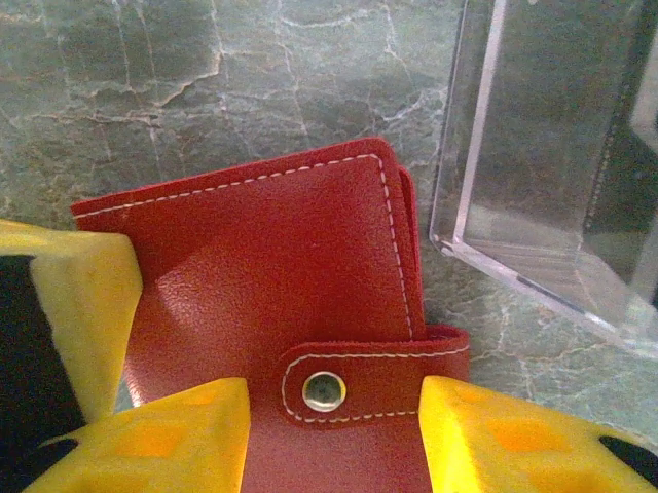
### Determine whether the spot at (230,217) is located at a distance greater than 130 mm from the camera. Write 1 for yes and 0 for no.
0

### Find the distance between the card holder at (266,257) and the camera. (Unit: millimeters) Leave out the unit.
88

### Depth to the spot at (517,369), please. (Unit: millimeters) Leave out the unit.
103

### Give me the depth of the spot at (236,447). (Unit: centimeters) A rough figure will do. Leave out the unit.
8

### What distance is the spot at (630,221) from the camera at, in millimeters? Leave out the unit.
87

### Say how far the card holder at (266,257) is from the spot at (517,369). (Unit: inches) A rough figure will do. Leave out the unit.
3

